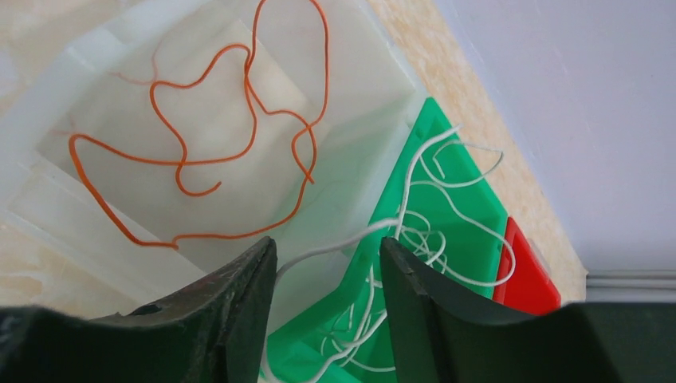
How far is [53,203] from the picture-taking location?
147 millimetres

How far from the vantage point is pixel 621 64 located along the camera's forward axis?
1.370ft

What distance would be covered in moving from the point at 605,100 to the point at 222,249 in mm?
521

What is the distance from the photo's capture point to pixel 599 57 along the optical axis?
1.383 ft

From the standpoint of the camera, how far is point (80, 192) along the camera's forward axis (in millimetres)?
152

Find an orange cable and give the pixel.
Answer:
[185,163]

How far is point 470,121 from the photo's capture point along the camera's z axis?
0.431 metres

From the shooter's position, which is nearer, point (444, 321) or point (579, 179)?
point (444, 321)

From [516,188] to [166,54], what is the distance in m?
0.476

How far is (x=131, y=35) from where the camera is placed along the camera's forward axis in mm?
106

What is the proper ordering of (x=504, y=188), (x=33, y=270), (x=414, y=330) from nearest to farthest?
(x=414, y=330), (x=33, y=270), (x=504, y=188)

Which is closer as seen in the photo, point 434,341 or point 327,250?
point 434,341

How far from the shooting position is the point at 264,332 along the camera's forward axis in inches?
4.68

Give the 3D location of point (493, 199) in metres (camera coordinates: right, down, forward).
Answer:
(0.116, 0.004, 0.256)

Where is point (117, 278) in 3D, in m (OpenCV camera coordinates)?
(-0.102, 0.039, 0.158)

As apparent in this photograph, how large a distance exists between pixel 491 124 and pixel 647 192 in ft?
0.951

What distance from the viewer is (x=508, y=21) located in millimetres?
435

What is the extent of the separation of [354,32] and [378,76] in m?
0.028
